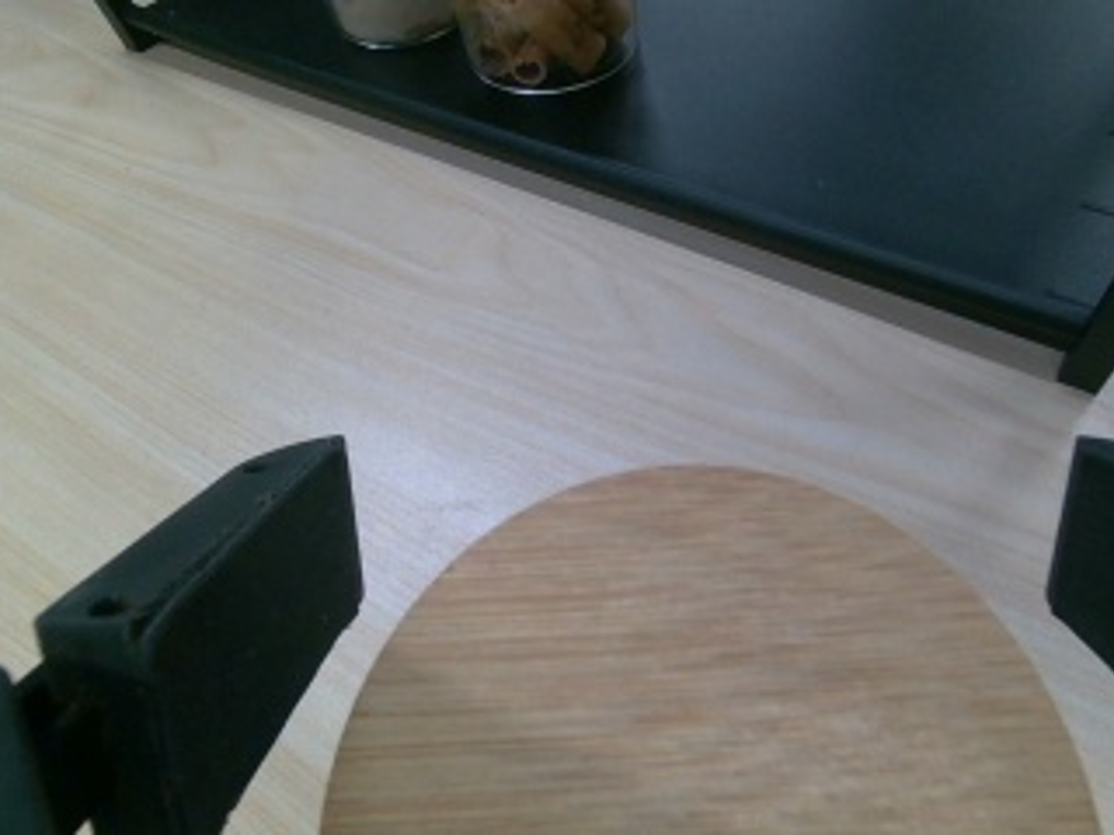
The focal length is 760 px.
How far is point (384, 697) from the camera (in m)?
0.072
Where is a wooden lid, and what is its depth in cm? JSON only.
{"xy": [694, 659], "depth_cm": 7.3}
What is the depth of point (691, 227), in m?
0.236
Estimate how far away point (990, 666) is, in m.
0.071
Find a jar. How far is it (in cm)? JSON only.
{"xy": [541, 43], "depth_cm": 25.5}
